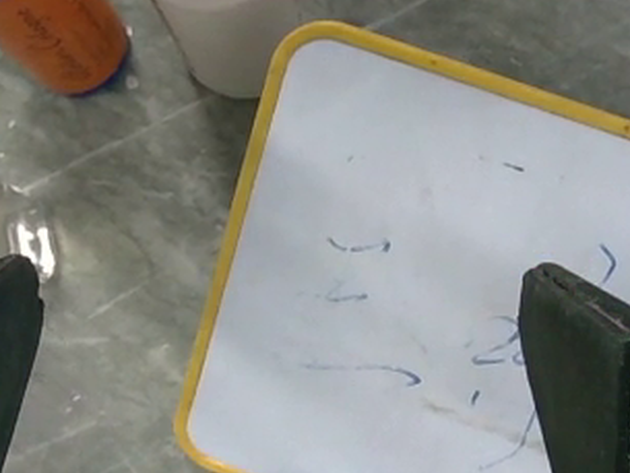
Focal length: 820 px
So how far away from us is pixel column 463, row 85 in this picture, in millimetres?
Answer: 282 mm, roughly.
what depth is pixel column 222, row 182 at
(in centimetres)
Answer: Maybe 42.5 cm.
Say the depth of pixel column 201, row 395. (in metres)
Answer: Approximately 0.361 m.
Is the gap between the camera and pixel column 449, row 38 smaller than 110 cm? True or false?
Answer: true
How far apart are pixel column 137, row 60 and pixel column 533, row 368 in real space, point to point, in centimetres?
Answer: The distance is about 34.4 cm.
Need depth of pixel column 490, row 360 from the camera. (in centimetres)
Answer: Pixel column 490, row 360 sits about 32.4 cm away.
